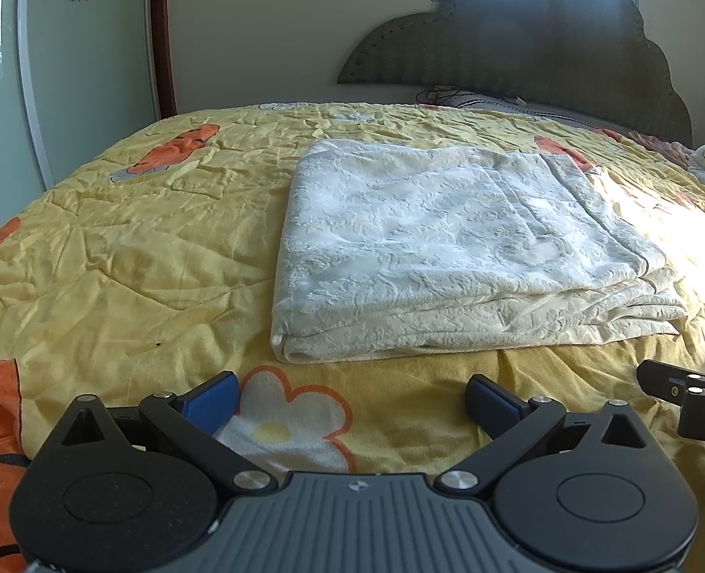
How much more distant from the viewpoint is the spot at (141, 82) than the spot at (90, 313), in centimeters? Digits only.
Answer: 90.3
How much more distant from the viewpoint is the spot at (172, 134) than the spot at (426, 374), in centimeters? Digits only.
Answer: 34.9
How much more distant from the viewpoint is the spot at (604, 127) than the spot at (611, 302), in centimeters? Digits only.
Answer: 106.0
Please determine how far apart the spot at (141, 82) and the spot at (493, 36) are. (in centimeters) Digits only.
Answer: 145.4
Not the pixel distance, the real one: how far is the spot at (172, 134) from the spot at (604, 127), in centimeters? Digits only.
Answer: 172.2
the depth at the spot at (493, 36), in centimeters? Digits only.
Answer: 111.6
